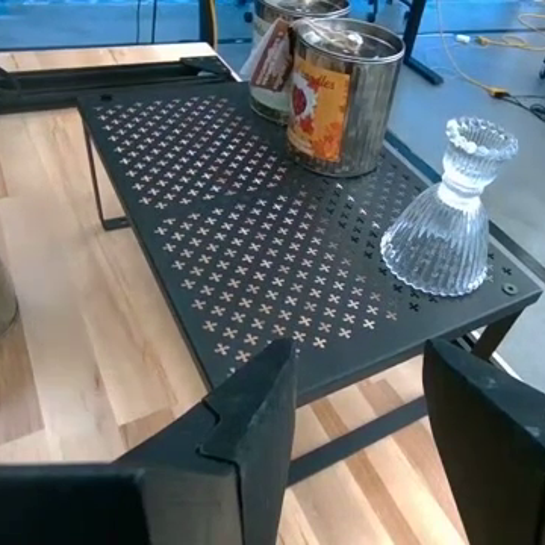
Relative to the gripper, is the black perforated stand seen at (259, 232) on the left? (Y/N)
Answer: Y
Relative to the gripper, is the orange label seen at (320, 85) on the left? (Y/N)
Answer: Y
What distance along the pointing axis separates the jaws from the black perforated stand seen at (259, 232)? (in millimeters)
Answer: 202 millimeters
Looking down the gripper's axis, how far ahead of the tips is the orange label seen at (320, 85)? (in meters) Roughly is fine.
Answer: 0.25 meters
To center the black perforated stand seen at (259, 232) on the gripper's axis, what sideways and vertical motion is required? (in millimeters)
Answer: 50 millimeters left and 29 millimeters down
